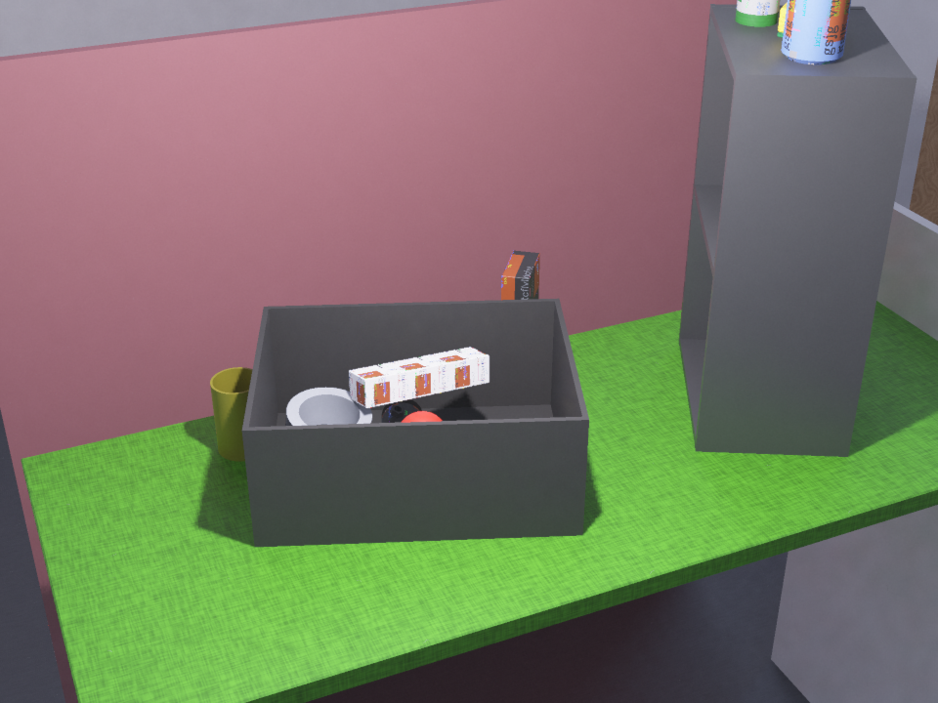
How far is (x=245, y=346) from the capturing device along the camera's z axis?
7.159ft

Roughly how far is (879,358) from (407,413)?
0.751m

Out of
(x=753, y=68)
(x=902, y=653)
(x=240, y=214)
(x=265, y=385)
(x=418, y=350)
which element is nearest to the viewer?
(x=753, y=68)

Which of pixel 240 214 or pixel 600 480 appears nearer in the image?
pixel 600 480

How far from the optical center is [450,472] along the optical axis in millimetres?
1507

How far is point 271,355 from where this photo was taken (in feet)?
5.673

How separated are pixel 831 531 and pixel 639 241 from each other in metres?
0.941

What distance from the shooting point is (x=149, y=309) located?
81.77 inches

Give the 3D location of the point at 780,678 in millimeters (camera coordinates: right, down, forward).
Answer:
(631, 662, 2589)

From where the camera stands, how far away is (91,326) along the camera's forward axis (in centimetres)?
204.9

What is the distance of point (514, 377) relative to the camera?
70.50 inches

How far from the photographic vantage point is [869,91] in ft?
4.780

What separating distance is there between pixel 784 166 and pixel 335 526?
68.5cm

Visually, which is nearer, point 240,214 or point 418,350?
point 418,350

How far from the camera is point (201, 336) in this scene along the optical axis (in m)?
2.139

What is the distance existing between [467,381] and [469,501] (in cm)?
18.0

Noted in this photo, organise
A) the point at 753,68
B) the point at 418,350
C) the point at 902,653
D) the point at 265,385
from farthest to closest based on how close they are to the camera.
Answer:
the point at 902,653 > the point at 418,350 > the point at 265,385 > the point at 753,68

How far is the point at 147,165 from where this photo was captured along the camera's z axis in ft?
6.437

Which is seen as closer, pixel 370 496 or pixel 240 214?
pixel 370 496

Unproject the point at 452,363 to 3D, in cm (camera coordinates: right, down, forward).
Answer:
(-2.0, 1.6, 162.4)

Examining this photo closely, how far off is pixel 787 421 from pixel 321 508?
62.5 centimetres

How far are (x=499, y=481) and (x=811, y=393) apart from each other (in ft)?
1.463

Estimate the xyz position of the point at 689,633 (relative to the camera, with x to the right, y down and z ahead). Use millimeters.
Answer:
(466, 596, 2702)
